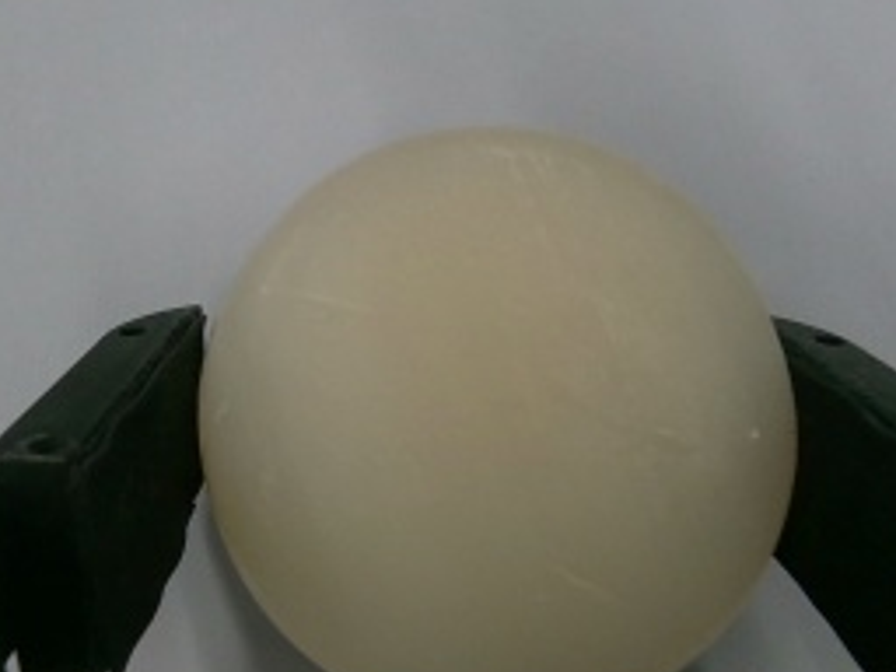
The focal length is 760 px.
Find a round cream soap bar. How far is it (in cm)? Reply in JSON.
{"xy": [498, 404], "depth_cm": 6.4}
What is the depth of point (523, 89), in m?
0.126
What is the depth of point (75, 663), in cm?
6.3
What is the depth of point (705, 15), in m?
0.129
